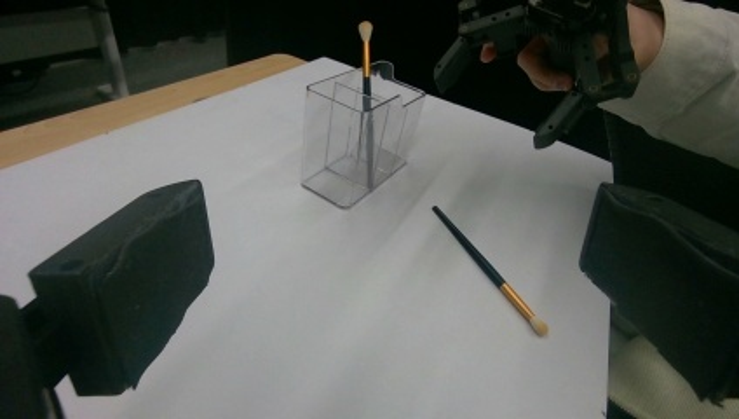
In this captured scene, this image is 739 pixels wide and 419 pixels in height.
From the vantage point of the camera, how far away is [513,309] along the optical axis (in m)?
0.301

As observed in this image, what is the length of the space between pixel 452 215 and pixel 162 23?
2569 millimetres

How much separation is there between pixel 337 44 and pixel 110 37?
0.977 metres

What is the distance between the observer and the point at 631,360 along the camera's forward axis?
0.283m

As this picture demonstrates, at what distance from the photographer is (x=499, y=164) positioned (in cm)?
47.9

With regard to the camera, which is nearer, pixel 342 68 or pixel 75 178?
pixel 75 178

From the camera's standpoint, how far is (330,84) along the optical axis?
1.135 ft

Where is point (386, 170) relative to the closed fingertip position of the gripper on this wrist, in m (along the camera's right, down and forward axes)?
(0.012, -0.037, 0.290)

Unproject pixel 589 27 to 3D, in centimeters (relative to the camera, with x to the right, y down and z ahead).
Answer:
(15.3, -12.7, 26.0)

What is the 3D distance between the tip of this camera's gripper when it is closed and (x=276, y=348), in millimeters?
179

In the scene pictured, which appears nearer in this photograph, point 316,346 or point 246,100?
point 316,346

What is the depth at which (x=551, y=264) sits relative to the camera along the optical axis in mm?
350

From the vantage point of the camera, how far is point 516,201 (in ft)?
1.385

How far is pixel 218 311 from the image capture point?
258 mm

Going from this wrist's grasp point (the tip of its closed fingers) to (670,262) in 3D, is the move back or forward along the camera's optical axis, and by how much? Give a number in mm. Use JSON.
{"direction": "back", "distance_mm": 42}

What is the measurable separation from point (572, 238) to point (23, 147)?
56.6cm

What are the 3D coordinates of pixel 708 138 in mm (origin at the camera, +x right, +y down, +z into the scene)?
(293, -61, 325)

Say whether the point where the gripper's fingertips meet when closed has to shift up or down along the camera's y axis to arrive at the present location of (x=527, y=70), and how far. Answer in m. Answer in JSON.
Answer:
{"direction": "up", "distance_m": 0.121}

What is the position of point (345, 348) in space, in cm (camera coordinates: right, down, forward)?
(-1.6, 9.2, 25.3)

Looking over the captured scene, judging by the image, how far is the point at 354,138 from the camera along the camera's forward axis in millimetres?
317

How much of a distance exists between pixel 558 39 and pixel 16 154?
50.2 centimetres

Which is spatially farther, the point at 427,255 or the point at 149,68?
the point at 149,68

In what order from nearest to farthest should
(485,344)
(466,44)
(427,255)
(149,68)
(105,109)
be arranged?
(485,344), (466,44), (427,255), (105,109), (149,68)

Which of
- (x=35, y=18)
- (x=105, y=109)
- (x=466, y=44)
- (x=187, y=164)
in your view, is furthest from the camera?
(x=35, y=18)

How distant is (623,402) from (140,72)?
2457mm

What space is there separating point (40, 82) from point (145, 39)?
2.242ft

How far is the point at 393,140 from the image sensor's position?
37.3 cm
